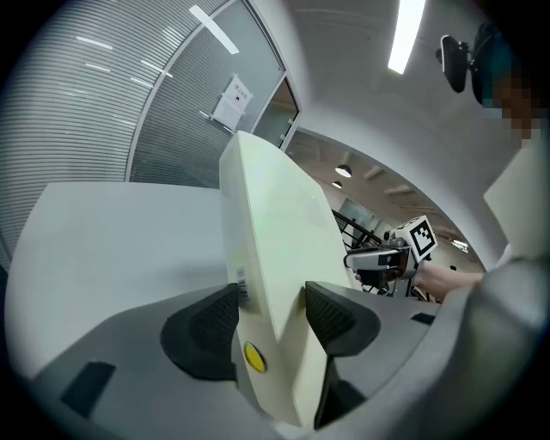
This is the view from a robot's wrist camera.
Can you tell how far point (333, 109) is from the camera?
It's about 74.6 inches away.
Where along the depth axis is point (212, 137), counting from the camera?
Maybe 41.4 inches.
whats closer to the camera point (210, 107) or point (279, 244)
I'd say point (279, 244).
For point (266, 279) and point (380, 164), whose distance to the camera is larger?
That would be point (380, 164).
Judging from the image, how far is point (210, 107) from point (279, 244)?
Roughly 53.2 inches in a straight line.
Tell me the distance between the camera and point (204, 270).
9.9 inches, roughly.
